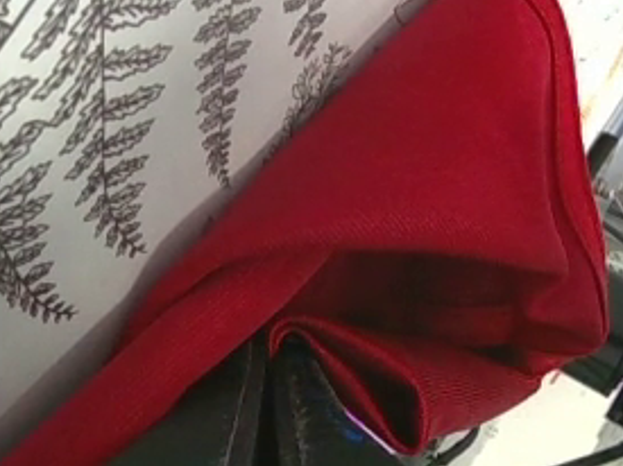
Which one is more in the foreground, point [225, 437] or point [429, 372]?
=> point [225, 437]
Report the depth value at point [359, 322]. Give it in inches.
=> 5.9 inches
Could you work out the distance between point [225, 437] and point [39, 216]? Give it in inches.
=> 1.2 inches
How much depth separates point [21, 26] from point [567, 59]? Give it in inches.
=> 3.3 inches
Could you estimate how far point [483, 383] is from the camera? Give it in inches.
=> 6.1 inches
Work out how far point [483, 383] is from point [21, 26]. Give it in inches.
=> 4.2 inches
